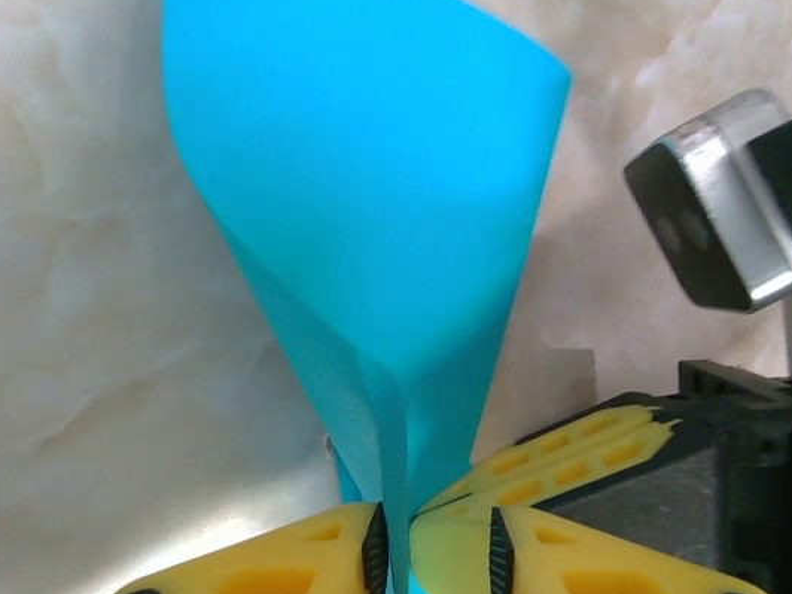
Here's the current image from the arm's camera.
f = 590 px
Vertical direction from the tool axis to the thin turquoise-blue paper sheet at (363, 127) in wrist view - up
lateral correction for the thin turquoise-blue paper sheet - left
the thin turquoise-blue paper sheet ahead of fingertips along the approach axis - 6 cm
